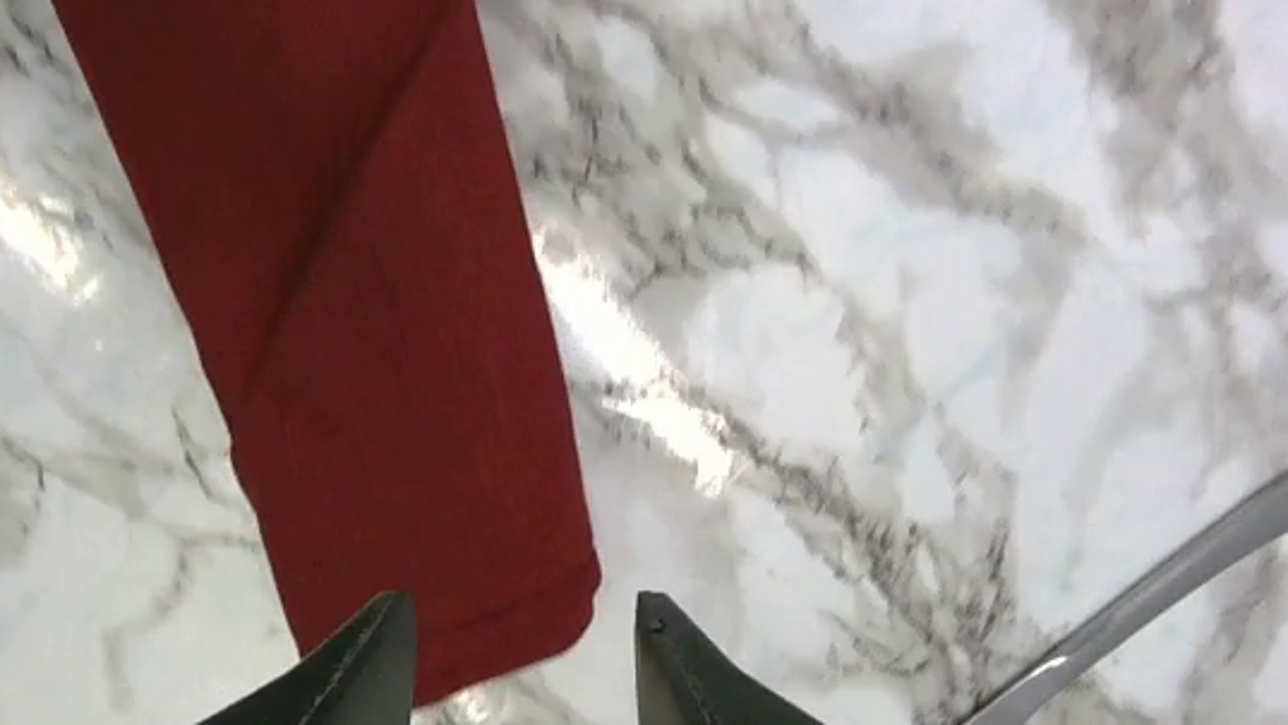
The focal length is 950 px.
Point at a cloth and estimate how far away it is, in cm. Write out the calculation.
Location: (284, 66)
Endpoints: (187, 320), (516, 191)
Size in pixels = √((516 − 187)² + (320 − 191)²) = 353 px
True size ≈ 8.0 cm
Distance from the camera = focal length × true size ÷ size in pixels = 950 × 8.0 ÷ 353 = 21.5 cm
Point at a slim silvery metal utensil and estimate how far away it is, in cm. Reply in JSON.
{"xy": [1286, 502], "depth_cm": 30.5}
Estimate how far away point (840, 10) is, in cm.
24.0
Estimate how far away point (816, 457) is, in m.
0.278
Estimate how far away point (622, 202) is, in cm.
24.7
